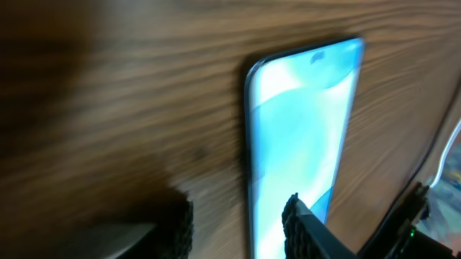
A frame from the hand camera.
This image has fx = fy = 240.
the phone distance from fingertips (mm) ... 64
